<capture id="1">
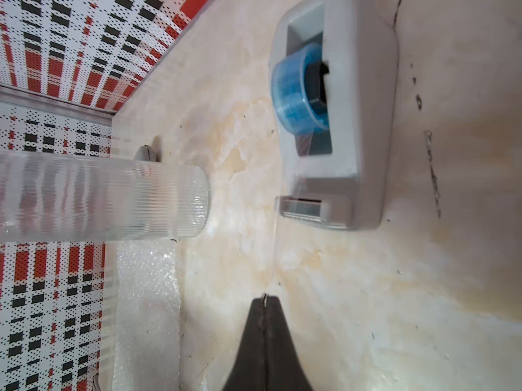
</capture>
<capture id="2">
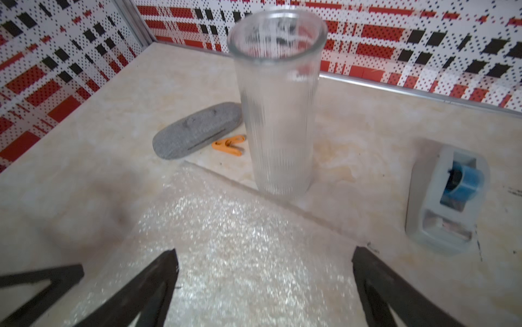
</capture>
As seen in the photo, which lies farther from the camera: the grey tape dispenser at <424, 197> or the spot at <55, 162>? spot at <55, 162>
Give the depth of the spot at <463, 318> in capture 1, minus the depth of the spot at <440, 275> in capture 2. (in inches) -4.4
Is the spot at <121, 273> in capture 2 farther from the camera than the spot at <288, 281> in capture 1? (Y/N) Y.
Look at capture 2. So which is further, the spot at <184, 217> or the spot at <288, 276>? spot at <184, 217>
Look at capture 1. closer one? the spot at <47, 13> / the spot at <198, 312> spot at <198, 312>
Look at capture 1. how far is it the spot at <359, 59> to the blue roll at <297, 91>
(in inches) 1.2
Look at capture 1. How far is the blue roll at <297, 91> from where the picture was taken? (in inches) 4.1
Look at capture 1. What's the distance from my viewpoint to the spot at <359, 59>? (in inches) 3.8
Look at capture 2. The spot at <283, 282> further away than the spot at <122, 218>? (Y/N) N.
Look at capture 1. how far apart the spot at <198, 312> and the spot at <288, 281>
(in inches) 5.8
